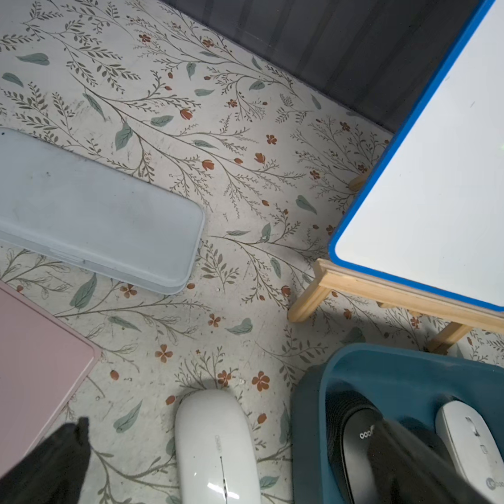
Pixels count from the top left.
[request] Should the end effector go left or right so it's aligned with the pale white plastic mouse @ (461, 426)? Reply in plain English.
[reply] I'd say right.
[request] how far is the hand from the easel @ (467, 316) at the finger tips
(Unit: m) Reply in plain English.
[reply] 0.28 m from the fingertips.
[request] Along the gripper's forward direction, how far do the fingertips have left to the pale white plastic mouse @ (461, 426), in m? Reply in plain English.
[reply] 0.14 m in the pointing direction.
